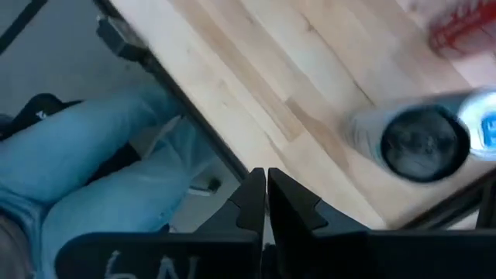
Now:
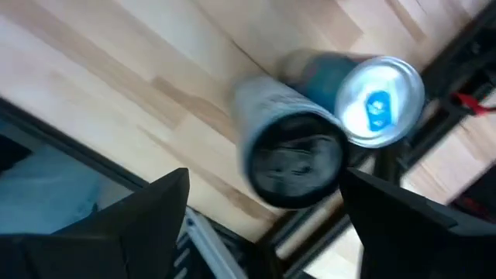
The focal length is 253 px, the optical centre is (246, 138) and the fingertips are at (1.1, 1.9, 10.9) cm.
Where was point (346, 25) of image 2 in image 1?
[460, 83]
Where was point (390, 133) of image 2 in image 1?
out of view
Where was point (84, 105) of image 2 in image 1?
[231, 108]
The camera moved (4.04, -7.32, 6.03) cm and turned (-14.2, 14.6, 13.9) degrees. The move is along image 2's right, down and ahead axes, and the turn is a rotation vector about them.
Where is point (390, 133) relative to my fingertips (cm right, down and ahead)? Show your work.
Same point in image 1: out of view, so can't triangulate
Depth by eye: about 15.1 cm
Right of the camera = (x - centre x) * depth / focal length = (390 - 246) * 15.1 / 253 = 8.6 cm
Down from the camera = (y - centre y) * depth / focal length = (133 - 138) * 15.1 / 253 = -0.3 cm
Offset = (right, down, depth) - fingertips = (8.6, -0.3, 15.1) - (1.1, 1.9, 10.9) = (7.5, -2.2, 4.2) cm
If I closed now, would that point be between the fingertips? no
